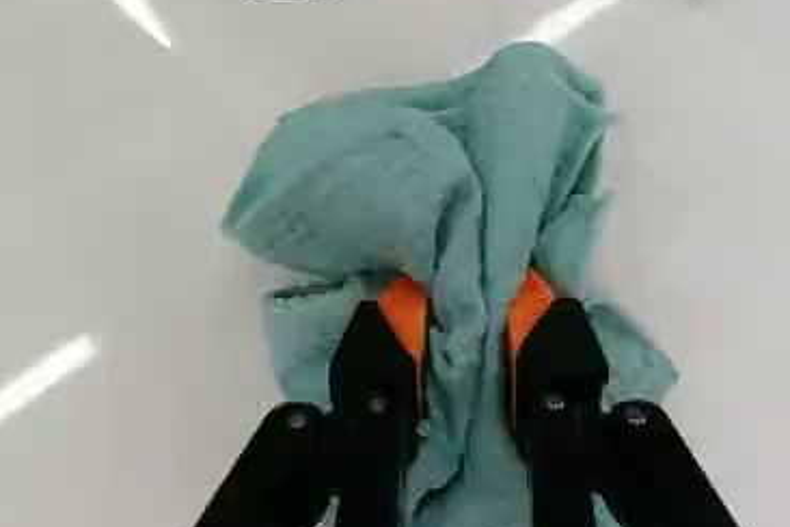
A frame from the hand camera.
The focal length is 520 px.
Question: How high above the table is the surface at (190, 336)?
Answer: 0.0 cm

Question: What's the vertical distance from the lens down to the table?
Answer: 21.9 cm

